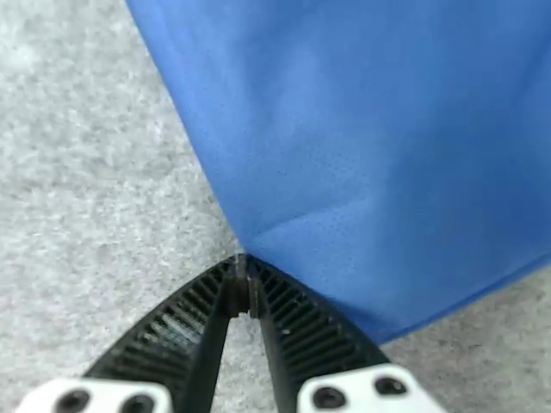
The real-world distance between the point at (83,397) and the point at (110,151) is approximately 6.8 centimetres.
The real-world distance between the point at (424,144) and the point at (388,108) is approximately 1.5 centimetres.
The real-world distance between the point at (287,291) and the point at (28,149) is approximately 8.5 centimetres.
Measured from the camera, the point at (83,397) is 7.2 centimetres away.
The point at (110,151) sits 11.4 centimetres from the camera.
